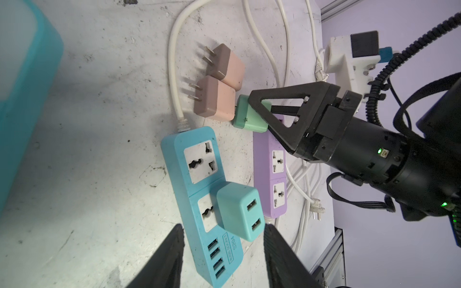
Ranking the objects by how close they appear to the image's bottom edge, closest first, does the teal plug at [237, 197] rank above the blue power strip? No
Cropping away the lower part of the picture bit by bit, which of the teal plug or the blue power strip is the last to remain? The teal plug
